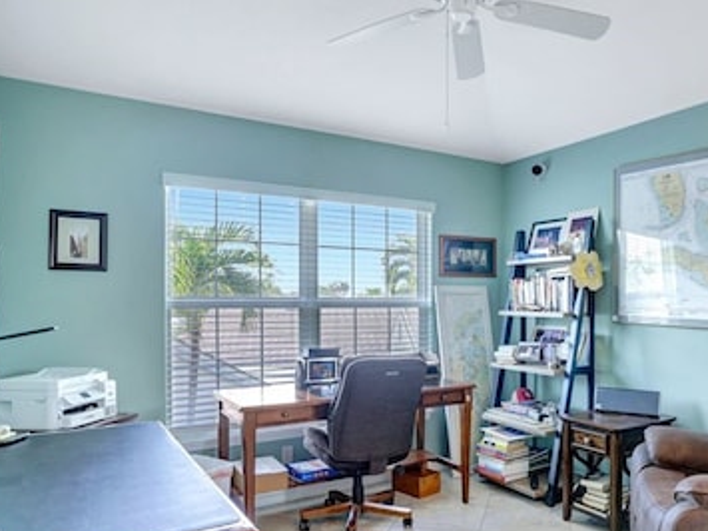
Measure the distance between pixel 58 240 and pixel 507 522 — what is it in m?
2.88

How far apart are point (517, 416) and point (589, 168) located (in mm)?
1757

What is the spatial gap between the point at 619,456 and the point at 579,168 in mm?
1976

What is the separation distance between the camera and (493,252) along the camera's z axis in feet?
14.3

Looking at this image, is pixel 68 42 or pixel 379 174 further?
pixel 379 174

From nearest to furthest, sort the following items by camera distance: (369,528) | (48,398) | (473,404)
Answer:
1. (48,398)
2. (369,528)
3. (473,404)

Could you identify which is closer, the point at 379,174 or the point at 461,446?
the point at 461,446

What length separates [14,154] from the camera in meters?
3.11

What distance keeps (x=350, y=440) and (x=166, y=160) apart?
6.25ft

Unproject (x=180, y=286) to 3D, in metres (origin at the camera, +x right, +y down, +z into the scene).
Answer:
(-0.99, 0.14, 3.45)

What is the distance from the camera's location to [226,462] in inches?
122

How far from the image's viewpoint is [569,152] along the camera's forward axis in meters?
3.80

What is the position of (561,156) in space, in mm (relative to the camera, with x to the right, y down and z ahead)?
(1509, -778, 3868)

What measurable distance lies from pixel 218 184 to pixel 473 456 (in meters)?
2.52

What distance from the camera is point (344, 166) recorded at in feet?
12.8

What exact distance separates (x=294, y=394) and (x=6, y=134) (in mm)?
1934

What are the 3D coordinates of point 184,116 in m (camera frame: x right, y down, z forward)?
(-0.94, -0.84, 3.47)

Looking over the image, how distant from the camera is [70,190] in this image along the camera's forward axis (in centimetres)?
321

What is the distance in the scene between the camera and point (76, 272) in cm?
319

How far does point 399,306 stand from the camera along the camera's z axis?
4.08m

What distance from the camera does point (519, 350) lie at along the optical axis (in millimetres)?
3704

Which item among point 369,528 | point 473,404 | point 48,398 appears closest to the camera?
point 48,398

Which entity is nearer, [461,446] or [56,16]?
[56,16]
